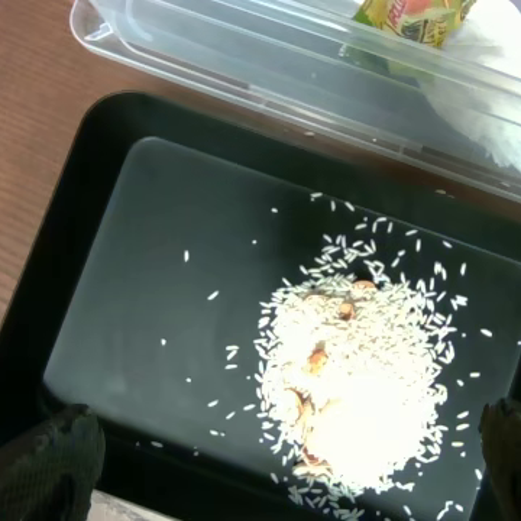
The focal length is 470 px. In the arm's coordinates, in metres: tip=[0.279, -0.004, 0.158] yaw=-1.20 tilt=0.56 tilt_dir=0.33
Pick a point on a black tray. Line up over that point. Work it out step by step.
Black tray: pixel (188, 188)
Where the gripper would land: (276, 354)
Offset right in the picture ≈ -0.051 m
Offset up in the picture ≈ 0.093 m
Picture right, in the arm's axes = (cos(yaw), sin(yaw)) = (cos(-1.20), sin(-1.20)) = (0.362, -0.932)
Picture up, in the arm's axes = (-sin(yaw), cos(yaw)) = (0.932, 0.362)
Move = offset right * picture right + offset up * picture up = -0.051 * (0.362, -0.932) + 0.093 * (0.932, 0.362) = (0.068, 0.081) m
Goal = tip + move = (0.279, -0.004) + (0.068, 0.081) = (0.347, 0.077) m
Length of the move = sqrt(0.068^2 + 0.081^2) = 0.106 m
Lined up before moving (within 0.02 m)? 0.106 >= 0.02, so no
